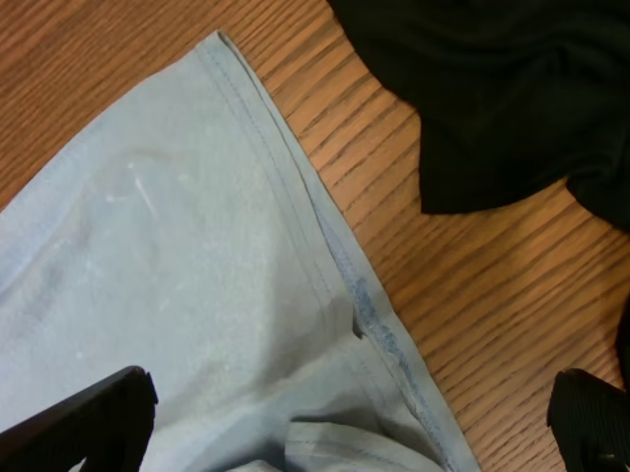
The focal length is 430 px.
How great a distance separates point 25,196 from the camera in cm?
21.9

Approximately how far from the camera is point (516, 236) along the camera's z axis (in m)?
0.194

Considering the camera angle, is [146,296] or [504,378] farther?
[146,296]

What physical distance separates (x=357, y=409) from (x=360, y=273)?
67 millimetres

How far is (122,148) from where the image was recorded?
0.212 m

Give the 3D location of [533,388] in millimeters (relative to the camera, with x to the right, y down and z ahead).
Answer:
(105, 74, 195)

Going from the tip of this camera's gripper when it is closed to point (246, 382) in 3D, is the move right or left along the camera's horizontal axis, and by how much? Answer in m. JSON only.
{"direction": "left", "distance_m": 0.041}

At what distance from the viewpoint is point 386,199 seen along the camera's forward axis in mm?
201

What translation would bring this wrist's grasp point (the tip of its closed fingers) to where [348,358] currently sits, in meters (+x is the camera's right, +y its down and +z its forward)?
(0.008, 0.025, 0.112)

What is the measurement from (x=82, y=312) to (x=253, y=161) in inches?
4.52

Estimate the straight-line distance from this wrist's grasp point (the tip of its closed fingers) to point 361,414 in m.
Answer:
0.124

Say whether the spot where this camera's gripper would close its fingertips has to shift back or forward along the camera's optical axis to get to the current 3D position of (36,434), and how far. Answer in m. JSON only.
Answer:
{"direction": "back", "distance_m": 0.028}

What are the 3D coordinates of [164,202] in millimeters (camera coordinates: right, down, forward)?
(-73, -16, 215)

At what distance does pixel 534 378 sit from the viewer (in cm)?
19.5

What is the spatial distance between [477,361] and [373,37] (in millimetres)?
159

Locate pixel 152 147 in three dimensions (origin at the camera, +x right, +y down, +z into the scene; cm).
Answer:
(-7.7, -4.3, 21.2)

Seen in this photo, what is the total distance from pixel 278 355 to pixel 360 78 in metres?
0.140

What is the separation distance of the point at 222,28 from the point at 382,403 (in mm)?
198

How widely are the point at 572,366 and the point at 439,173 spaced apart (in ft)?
0.369

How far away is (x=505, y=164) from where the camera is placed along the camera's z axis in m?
0.188

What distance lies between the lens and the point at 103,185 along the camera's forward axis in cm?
21.4

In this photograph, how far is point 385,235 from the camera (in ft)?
0.663

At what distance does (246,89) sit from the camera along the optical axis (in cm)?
20.8

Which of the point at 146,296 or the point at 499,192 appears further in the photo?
the point at 146,296
